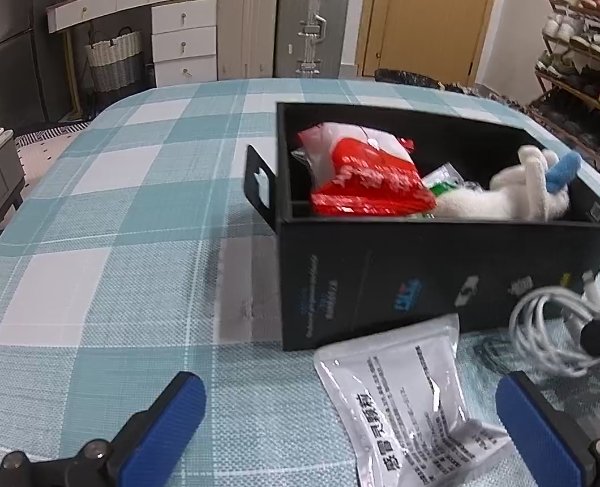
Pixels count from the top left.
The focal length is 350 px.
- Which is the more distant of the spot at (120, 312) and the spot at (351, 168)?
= spot at (120, 312)
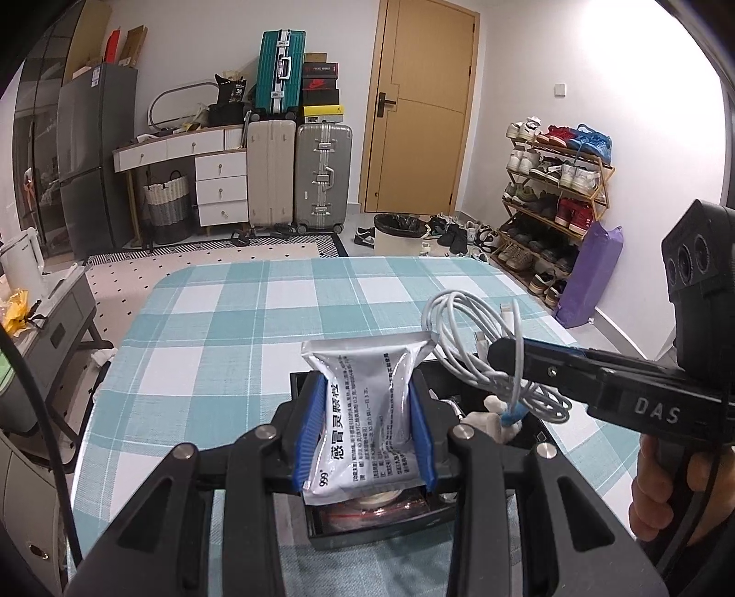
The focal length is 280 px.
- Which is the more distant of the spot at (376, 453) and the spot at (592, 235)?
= spot at (592, 235)
